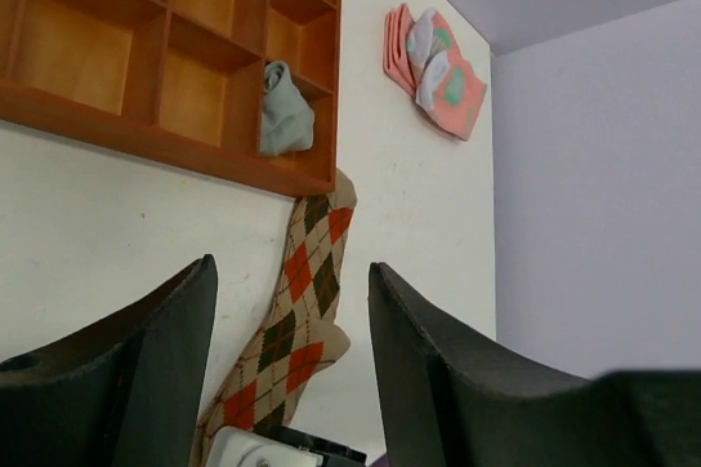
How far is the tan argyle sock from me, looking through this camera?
431 millimeters
